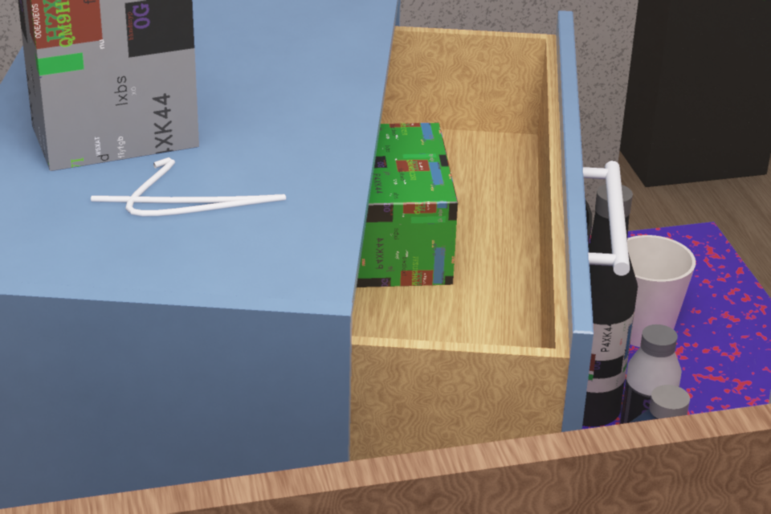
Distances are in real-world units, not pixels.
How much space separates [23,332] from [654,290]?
73.0 cm

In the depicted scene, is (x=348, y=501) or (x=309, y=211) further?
(x=309, y=211)

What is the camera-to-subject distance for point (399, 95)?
1.321 meters

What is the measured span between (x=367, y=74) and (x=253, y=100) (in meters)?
0.091

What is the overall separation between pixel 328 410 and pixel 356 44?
35.0 centimetres

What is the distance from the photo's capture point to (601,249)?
4.431 ft

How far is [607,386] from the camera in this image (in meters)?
1.416

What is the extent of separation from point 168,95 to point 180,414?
0.213m

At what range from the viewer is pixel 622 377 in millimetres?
1425

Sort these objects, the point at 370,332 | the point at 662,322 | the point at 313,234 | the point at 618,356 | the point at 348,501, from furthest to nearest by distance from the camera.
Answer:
the point at 662,322 → the point at 618,356 → the point at 370,332 → the point at 313,234 → the point at 348,501

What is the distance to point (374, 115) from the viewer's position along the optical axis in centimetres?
109.7

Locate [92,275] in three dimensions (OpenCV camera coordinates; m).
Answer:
(-0.171, 0.011, 0.929)

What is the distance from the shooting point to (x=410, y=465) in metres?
0.827

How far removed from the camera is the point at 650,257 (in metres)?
1.554

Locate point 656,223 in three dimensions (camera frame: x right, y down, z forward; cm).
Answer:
(58.7, -7.2, 343.8)

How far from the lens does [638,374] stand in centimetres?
136.4

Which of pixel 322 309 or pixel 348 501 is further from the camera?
pixel 322 309
